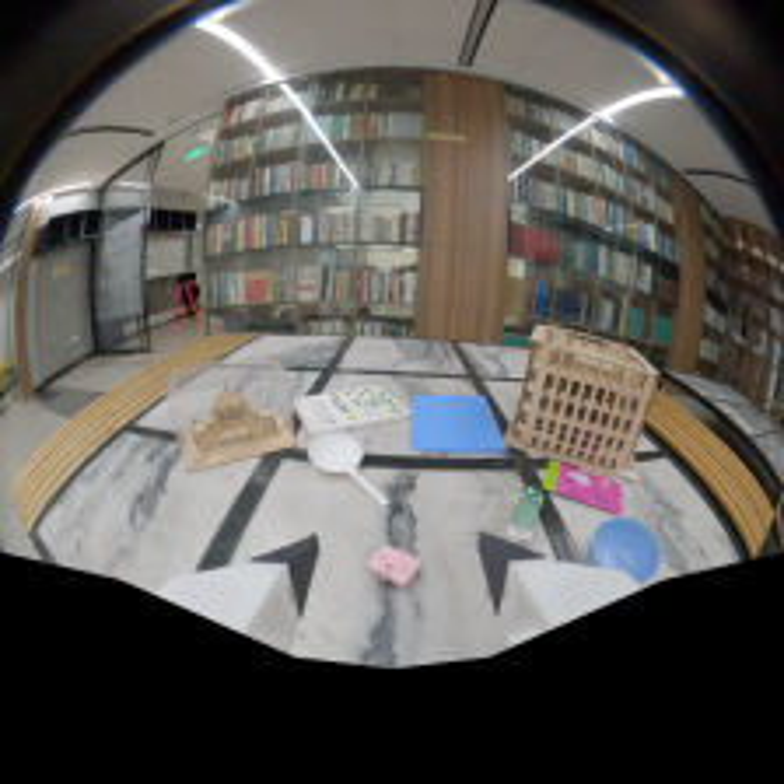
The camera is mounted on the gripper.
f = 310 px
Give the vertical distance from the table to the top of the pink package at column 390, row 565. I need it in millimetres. 37mm
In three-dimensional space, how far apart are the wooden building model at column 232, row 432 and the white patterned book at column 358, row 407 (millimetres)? 363mm
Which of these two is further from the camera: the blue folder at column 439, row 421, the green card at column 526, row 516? the blue folder
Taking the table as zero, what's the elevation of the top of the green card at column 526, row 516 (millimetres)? 59mm
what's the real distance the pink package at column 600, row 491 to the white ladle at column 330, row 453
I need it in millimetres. 620mm
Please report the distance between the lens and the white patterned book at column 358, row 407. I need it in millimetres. 873mm
